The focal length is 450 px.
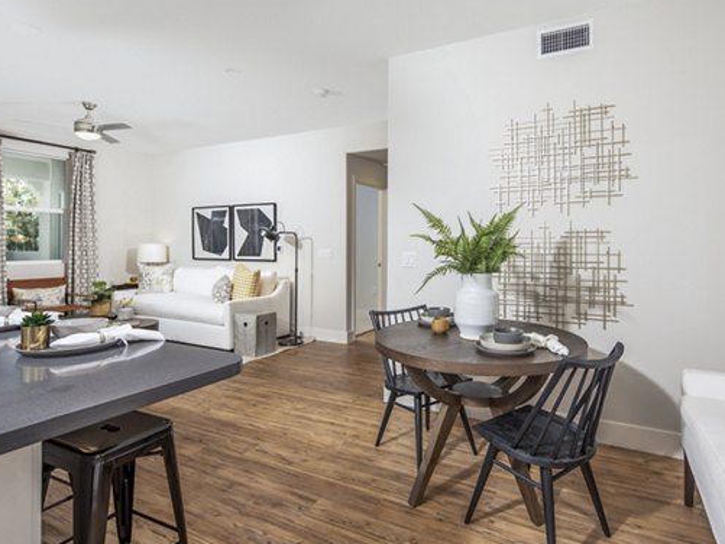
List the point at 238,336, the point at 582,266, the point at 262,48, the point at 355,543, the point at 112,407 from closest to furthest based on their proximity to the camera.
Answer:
1. the point at 112,407
2. the point at 355,543
3. the point at 582,266
4. the point at 262,48
5. the point at 238,336

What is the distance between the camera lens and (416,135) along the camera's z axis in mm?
3213

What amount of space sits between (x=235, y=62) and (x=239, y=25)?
647 mm

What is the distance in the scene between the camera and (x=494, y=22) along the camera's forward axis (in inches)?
108

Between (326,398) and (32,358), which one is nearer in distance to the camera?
(32,358)

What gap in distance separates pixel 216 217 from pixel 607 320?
212 inches

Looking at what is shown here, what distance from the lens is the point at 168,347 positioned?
1.51 meters

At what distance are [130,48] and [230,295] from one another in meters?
2.81

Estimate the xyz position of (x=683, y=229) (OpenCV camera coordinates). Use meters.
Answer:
(1.79, -0.24, 2.37)

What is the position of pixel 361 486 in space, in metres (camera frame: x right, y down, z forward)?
(0.00, 1.06, 2.18)

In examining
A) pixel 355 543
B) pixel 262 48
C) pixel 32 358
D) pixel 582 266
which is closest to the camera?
pixel 32 358

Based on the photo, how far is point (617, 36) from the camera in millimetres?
2525

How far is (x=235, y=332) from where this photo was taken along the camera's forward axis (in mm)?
4945

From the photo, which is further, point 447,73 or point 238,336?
point 238,336

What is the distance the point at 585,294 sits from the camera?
2.63m

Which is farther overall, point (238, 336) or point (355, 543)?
point (238, 336)

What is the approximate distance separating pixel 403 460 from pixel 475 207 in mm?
1674

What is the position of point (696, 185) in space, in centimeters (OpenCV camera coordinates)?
(183, -47, 233)

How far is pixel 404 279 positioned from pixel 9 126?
5342 millimetres

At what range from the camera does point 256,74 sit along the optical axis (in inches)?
150

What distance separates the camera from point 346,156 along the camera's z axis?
5.45 metres

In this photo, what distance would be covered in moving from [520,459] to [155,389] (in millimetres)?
1264

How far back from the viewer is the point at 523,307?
9.29 ft
